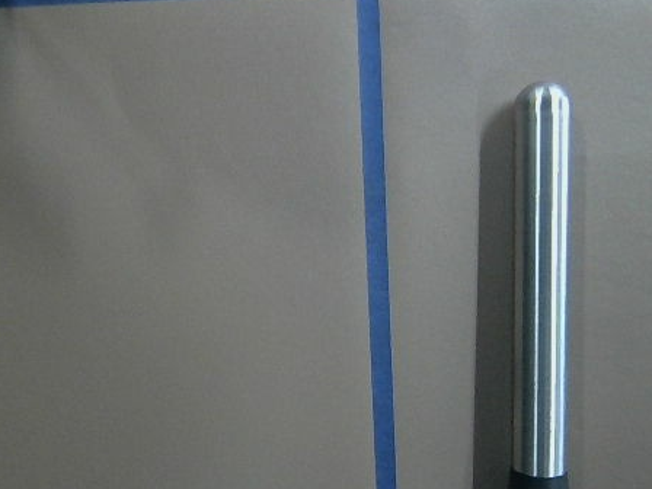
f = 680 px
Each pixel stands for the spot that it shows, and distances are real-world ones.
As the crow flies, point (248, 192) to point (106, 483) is 0.155 m.
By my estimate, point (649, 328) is 0.321 m from the camera.
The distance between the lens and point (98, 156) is 0.306 m.
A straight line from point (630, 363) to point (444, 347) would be 0.090 m long.
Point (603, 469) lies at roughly 0.327 m from the camera.
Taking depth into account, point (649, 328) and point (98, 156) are 0.269 m apart.
